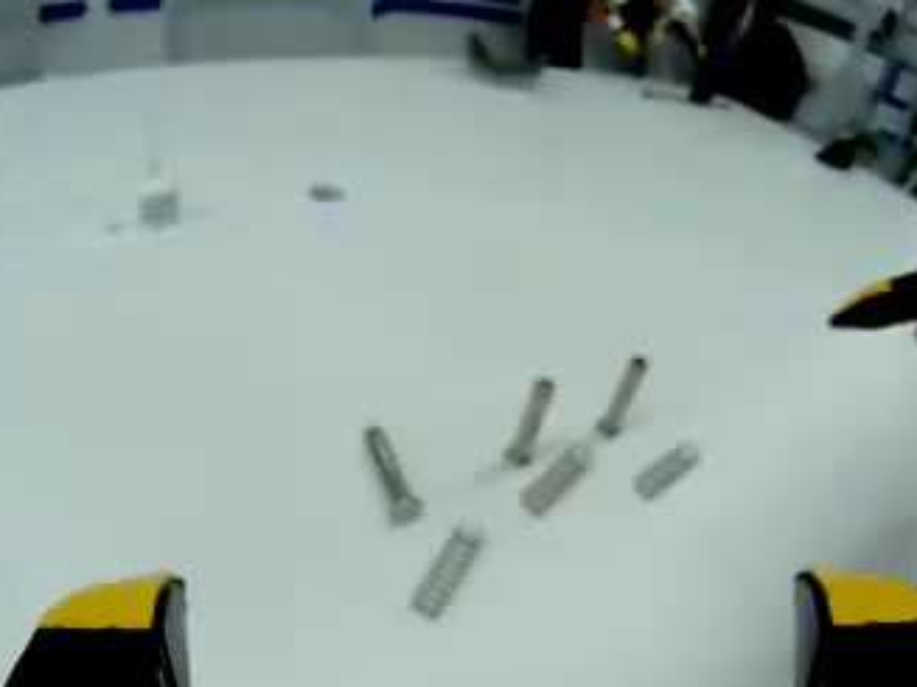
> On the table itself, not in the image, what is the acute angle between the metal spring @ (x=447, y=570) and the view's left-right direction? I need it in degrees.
63 degrees
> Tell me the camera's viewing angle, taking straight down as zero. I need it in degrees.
53 degrees
